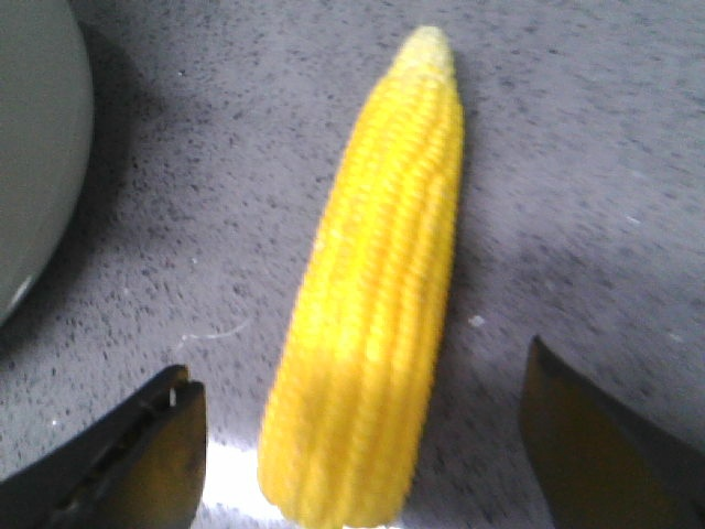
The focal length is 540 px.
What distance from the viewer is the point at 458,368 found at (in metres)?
0.21

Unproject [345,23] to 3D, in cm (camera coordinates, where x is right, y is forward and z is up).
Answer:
(-0.2, 25.7, 10.7)

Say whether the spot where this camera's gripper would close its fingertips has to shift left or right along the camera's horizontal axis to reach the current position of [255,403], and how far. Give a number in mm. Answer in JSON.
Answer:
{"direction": "left", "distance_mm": 40}

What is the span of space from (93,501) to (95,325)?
0.18 metres

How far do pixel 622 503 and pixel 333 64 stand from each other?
0.22 metres

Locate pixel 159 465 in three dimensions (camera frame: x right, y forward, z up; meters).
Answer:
(-0.033, 0.094, -0.037)

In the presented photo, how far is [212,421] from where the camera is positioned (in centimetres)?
21.4

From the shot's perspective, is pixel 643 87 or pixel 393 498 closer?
pixel 393 498

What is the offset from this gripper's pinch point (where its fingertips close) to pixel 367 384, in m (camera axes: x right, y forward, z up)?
(0.003, 0.052, -0.009)

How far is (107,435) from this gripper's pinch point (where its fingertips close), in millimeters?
52

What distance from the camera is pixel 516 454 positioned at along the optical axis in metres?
0.20

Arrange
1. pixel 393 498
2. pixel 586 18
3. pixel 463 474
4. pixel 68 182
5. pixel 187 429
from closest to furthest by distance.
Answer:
1. pixel 187 429
2. pixel 393 498
3. pixel 463 474
4. pixel 68 182
5. pixel 586 18

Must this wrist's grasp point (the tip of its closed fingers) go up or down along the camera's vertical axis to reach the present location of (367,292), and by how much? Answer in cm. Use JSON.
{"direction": "up", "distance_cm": 1.9}

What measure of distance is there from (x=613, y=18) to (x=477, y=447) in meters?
0.19

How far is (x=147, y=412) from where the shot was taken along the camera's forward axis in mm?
92

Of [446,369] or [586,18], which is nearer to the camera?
[446,369]

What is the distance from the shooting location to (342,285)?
6.95 inches

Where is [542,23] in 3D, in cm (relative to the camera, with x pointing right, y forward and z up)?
(8.5, 24.1, 10.1)

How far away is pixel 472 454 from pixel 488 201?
0.322ft

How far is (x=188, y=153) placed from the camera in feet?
0.82

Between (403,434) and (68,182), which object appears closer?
(403,434)

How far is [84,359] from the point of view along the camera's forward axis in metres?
0.23

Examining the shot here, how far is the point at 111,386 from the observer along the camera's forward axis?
0.22m

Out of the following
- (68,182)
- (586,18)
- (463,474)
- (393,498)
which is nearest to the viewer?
(393,498)

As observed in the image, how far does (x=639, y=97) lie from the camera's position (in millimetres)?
225

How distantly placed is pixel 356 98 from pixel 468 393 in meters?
0.14

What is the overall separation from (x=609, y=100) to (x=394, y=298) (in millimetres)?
132
